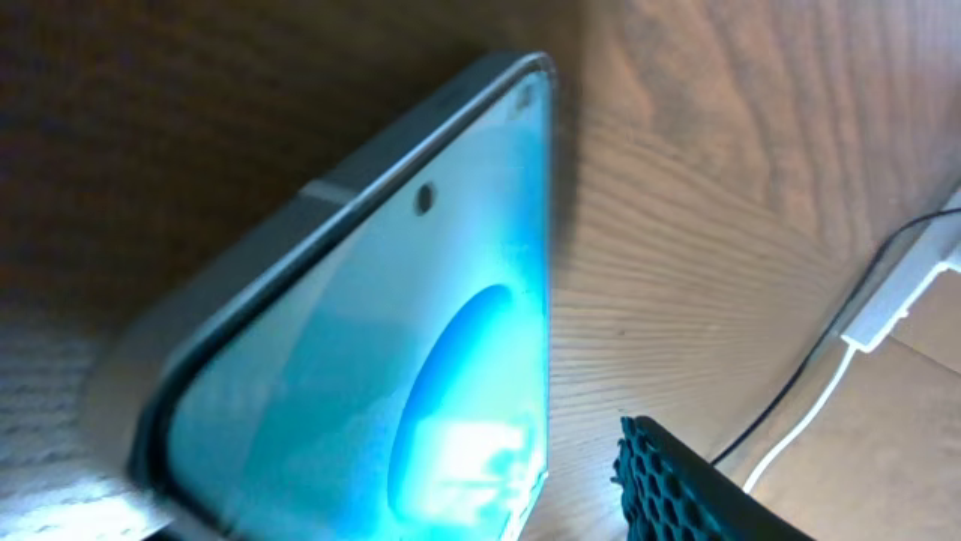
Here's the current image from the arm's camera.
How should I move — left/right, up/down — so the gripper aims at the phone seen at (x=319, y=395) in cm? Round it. left by 2 cm and up by 3 cm
